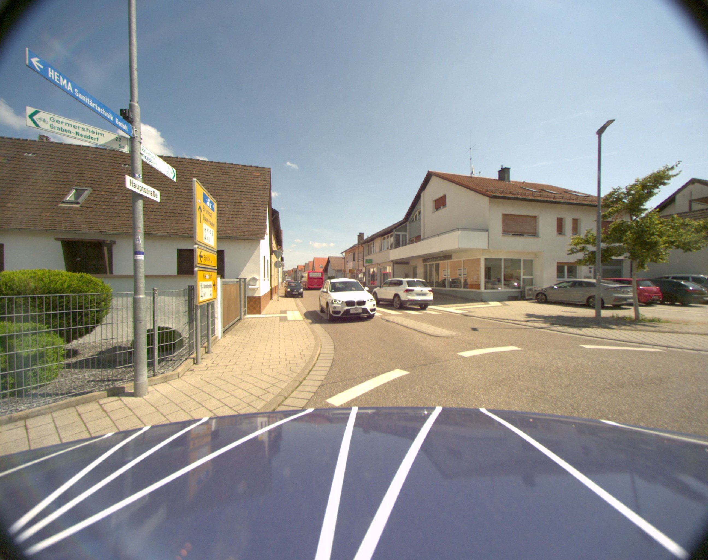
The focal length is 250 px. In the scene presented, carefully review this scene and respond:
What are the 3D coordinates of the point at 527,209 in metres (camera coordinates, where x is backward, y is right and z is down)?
(-16.60, 11.46, -4.89)

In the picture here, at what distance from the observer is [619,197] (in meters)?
9.10

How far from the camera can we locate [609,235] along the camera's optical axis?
30.6 feet

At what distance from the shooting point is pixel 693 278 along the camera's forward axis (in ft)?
48.9

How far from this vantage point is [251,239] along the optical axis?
10644mm

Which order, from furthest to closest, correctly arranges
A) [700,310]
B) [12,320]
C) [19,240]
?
[700,310], [19,240], [12,320]

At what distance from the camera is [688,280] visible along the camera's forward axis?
15.0 meters

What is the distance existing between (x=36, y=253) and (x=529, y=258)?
2547 centimetres

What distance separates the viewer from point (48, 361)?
3.55m

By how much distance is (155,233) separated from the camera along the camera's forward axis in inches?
392

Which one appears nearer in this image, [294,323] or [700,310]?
[294,323]

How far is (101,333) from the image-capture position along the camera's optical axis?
5491 millimetres

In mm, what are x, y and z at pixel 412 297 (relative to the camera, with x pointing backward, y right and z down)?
(-12082, 2761, 712)

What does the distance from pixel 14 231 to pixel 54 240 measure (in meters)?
1.00

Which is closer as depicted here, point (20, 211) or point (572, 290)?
point (20, 211)

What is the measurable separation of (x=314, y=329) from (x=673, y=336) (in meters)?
10.4

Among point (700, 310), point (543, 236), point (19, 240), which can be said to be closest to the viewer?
point (19, 240)

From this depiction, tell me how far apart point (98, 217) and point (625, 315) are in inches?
890

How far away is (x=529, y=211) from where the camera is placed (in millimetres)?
16646

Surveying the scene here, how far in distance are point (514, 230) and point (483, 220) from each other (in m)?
2.24

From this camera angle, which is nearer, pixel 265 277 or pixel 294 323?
pixel 294 323

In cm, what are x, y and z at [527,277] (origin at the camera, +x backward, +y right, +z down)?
(-1760, 1221, -33)

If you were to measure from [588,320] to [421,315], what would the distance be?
604 centimetres
